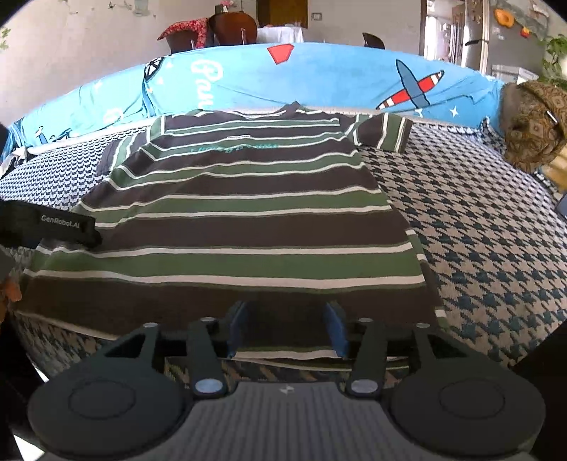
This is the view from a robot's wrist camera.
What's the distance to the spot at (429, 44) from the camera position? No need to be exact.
103 inches
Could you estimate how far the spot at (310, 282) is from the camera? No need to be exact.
7 inches
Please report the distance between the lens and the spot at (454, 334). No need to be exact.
6 inches
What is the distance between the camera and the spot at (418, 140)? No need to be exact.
15 inches
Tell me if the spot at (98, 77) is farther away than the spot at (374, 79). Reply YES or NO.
YES
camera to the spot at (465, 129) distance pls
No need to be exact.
19 inches
